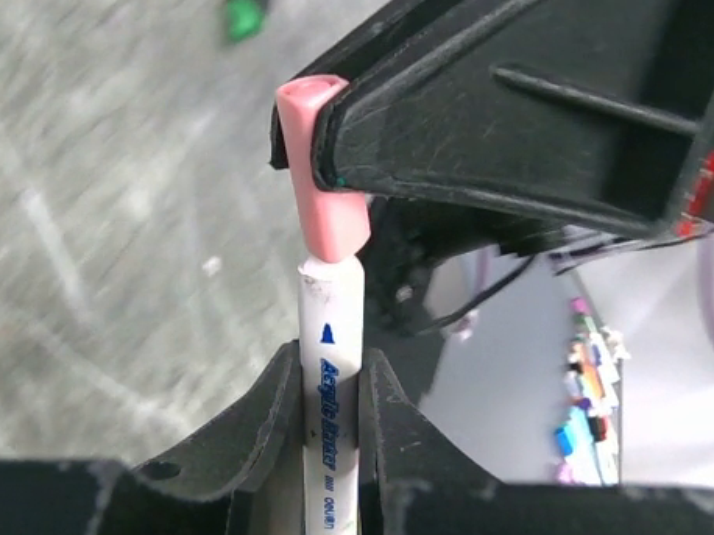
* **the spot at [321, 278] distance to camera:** 11.3 centimetres
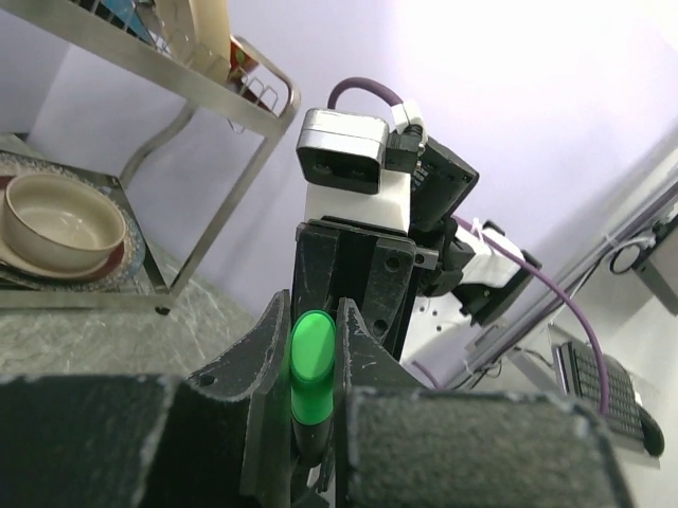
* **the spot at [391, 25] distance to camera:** 69.8 centimetres
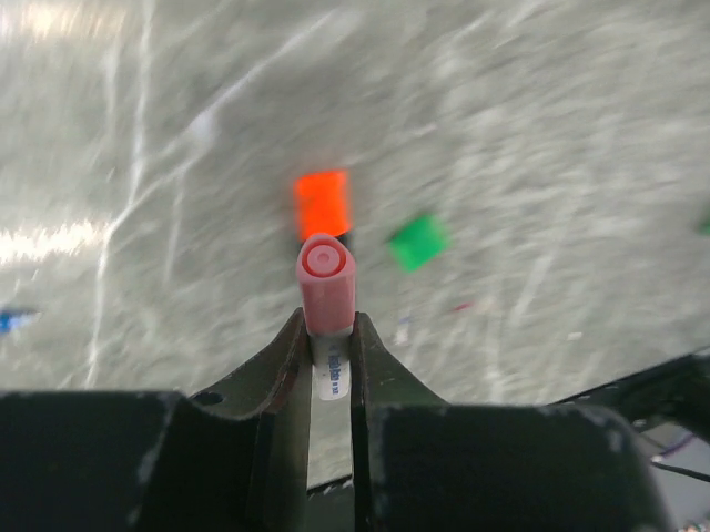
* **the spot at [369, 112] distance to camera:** 23.3 centimetres
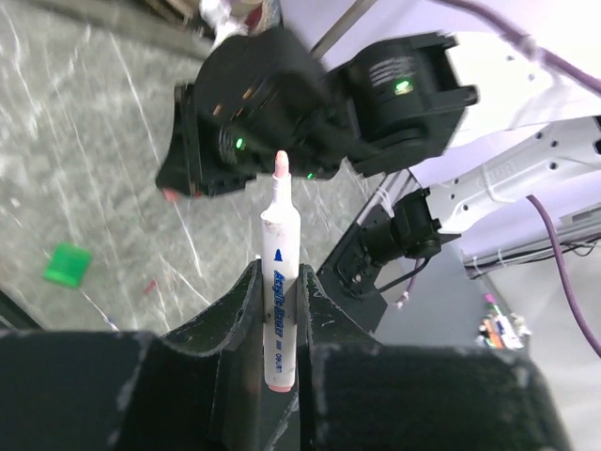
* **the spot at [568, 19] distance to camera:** 55.6 centimetres
